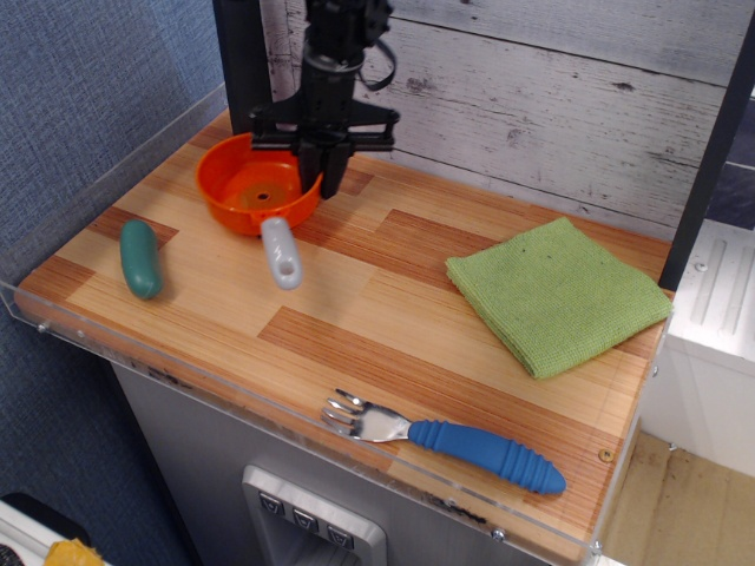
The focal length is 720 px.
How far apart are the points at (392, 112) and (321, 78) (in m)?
0.07
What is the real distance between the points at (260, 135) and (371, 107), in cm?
7.9
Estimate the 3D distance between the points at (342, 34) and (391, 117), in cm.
7.9
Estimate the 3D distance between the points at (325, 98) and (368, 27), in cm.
5.7
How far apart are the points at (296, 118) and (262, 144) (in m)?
0.03
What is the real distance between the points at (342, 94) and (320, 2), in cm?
6.1
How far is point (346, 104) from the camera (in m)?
0.47
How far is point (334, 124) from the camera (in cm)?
47.7
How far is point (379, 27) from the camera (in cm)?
44.5
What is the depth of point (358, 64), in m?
0.45
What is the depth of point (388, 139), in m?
0.51
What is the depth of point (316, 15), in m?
0.43
